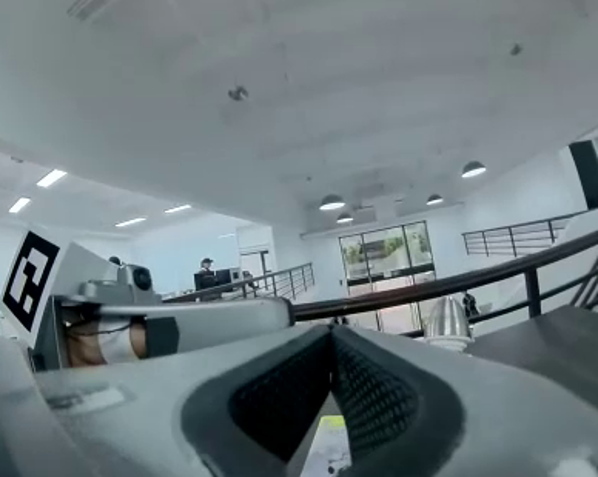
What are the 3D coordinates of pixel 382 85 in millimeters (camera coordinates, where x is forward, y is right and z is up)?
(2810, 1201, 2260)

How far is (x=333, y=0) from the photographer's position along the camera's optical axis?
1529 mm

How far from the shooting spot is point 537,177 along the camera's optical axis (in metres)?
3.157

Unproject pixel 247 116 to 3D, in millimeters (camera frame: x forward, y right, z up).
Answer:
(3328, -857, 1893)

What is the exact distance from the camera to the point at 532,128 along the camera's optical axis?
2.742 metres

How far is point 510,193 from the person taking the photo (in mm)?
4157

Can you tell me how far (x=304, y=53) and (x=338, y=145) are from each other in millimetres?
2420

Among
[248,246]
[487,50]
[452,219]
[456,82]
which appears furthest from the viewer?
[452,219]

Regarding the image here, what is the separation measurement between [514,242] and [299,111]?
586.4cm

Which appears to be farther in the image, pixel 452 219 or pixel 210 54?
pixel 452 219

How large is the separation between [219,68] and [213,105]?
0.714m

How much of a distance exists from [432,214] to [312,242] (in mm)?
4106

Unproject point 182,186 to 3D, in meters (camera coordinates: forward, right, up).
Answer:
(2.854, -1.520, 0.632)

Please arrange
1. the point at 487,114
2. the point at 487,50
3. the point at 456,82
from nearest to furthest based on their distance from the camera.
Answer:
the point at 487,50
the point at 456,82
the point at 487,114

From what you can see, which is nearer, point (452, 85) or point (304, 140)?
point (452, 85)

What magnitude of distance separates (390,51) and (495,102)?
108.89 inches

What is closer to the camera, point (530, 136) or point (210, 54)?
point (210, 54)

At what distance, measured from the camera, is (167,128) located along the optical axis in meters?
2.451

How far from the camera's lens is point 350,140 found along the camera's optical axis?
435.0 cm

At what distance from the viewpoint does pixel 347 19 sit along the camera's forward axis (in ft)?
5.730

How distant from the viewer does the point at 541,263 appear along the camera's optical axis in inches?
30.49

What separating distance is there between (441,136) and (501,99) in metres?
1.538

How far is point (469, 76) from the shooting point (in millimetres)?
2442
